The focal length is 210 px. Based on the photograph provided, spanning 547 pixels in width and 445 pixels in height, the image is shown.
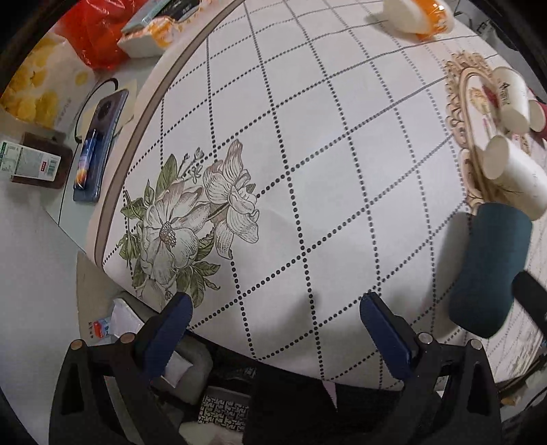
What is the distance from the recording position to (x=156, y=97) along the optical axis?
177 mm

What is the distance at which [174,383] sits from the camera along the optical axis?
0.462 m

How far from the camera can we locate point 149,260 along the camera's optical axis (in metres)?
0.176

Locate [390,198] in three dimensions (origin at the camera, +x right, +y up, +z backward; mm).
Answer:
(94, 28, -152)

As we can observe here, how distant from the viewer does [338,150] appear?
156mm

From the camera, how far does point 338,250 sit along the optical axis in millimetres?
157

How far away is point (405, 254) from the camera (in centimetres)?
15.0

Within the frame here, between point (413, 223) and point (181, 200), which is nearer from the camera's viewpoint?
point (413, 223)

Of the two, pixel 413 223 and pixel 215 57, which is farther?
pixel 215 57

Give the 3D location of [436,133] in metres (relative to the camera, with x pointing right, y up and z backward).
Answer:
(0.158, 0.097, -0.143)

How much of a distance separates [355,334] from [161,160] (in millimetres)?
240

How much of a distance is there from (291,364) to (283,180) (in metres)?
0.158

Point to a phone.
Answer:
[99, 144]

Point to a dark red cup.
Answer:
(539,116)

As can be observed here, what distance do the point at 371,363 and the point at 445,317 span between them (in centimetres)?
8.8

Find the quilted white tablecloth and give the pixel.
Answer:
[307,170]

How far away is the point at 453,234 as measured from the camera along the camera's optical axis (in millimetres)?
143

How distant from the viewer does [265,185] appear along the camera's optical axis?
0.535 ft

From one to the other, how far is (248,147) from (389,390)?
0.281 m

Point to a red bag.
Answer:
(95,37)

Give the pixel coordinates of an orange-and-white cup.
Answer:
[420, 13]

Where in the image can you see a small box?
(30, 160)
